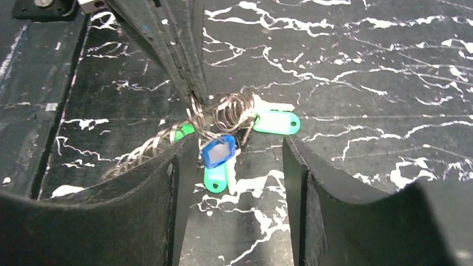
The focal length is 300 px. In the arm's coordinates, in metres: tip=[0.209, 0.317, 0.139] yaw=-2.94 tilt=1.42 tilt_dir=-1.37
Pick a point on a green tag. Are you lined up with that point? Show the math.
Green tag: at (276, 122)
Going straight down, the gripper lands at: (238, 199)
Offset right in the image ≈ 0.036 m
Offset up in the image ≈ 0.073 m
Image right, in the arm's axes = (cos(yaw), sin(yaw)) = (cos(-2.94), sin(-2.94)) = (-0.980, -0.200)
Image up, in the arm's axes = (-sin(yaw), cos(yaw)) = (0.200, -0.980)
Move = offset right × image right + offset up × image up = 0.036 × (-0.980, -0.200) + 0.073 × (0.200, -0.980) = (-0.021, -0.079) m
Target = tip + move = (0.209, 0.317) + (-0.021, -0.079) = (0.188, 0.238) m
Length of the move = √((-0.021)² + (-0.079)²) = 0.082 m
Lined up (within 0.02 m)? 0.082 ≥ 0.02, so no
